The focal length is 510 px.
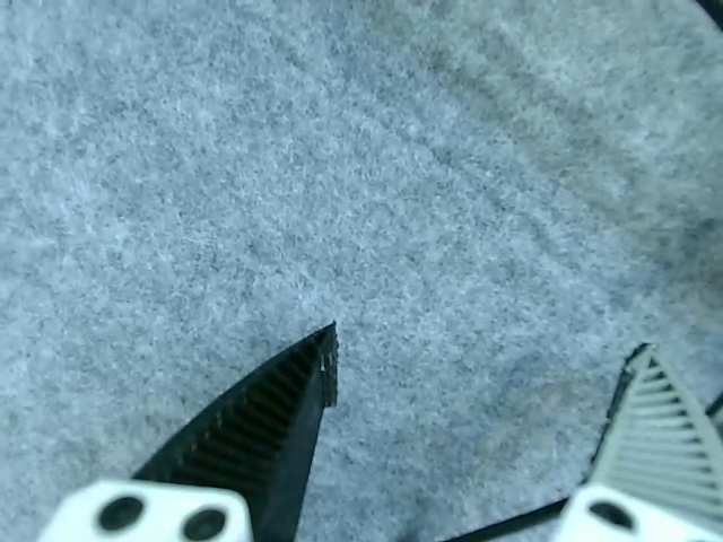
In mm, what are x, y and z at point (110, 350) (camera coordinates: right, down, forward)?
(-66, 21, 135)

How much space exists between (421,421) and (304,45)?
9.8 centimetres

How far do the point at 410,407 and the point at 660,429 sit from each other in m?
0.058

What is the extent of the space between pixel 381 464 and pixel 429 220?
6.5cm

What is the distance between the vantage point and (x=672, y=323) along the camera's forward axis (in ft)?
0.405

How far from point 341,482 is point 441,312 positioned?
0.053 metres

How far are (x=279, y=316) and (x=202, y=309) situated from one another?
0.020 m

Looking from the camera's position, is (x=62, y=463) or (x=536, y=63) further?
(x=62, y=463)

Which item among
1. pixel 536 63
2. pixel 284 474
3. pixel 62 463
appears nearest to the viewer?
pixel 284 474

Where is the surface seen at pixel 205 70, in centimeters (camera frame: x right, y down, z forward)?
(-3.8, -4.9, 12.5)

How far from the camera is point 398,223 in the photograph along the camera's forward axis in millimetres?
126

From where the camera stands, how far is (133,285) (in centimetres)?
13.3

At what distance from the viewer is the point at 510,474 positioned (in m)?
0.131

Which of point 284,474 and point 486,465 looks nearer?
point 284,474

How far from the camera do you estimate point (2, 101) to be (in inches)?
5.09

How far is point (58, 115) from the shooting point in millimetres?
129

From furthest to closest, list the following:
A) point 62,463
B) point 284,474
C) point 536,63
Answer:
point 62,463, point 536,63, point 284,474

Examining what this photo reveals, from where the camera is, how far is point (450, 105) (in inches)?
4.78

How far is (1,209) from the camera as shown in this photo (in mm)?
133

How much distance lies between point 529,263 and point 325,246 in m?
0.050

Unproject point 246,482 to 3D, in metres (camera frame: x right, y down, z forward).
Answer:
(-0.019, 0.034, 0.083)

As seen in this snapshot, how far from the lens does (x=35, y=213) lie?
0.132m

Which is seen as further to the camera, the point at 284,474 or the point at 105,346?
the point at 105,346
